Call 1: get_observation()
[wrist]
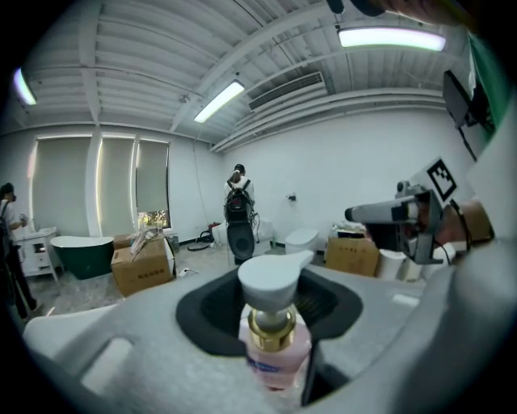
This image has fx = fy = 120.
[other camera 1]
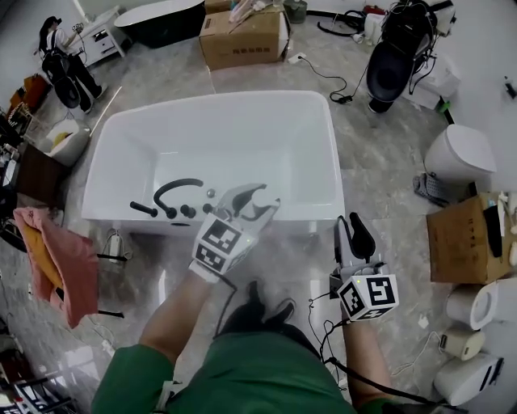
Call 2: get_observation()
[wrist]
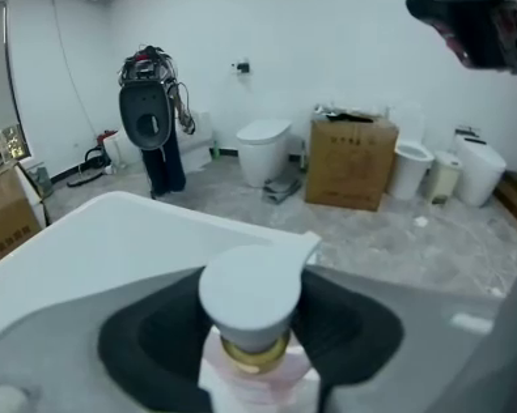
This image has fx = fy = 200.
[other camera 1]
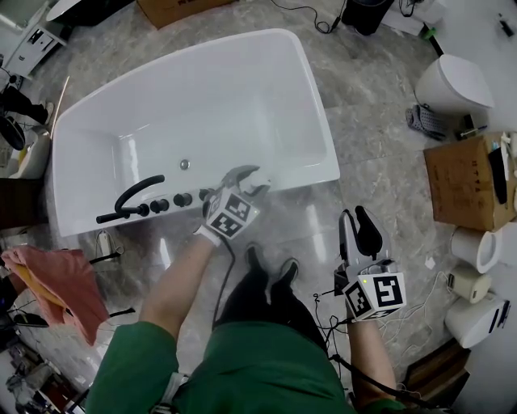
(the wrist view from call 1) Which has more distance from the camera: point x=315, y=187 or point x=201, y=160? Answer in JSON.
{"estimate": "point x=201, y=160"}
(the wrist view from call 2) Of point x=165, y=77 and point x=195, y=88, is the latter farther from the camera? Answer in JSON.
{"estimate": true}
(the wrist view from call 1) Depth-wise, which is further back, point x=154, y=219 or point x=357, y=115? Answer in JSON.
{"estimate": "point x=154, y=219"}
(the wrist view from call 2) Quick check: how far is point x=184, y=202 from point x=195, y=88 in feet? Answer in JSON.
{"estimate_ft": 5}
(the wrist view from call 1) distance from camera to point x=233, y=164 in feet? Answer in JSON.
{"estimate_ft": 11}
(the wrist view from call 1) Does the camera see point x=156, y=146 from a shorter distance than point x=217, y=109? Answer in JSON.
{"estimate": false}
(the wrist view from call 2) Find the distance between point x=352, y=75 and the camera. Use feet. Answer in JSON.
{"estimate_ft": 5}
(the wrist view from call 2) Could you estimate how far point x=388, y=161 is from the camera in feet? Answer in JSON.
{"estimate_ft": 4}
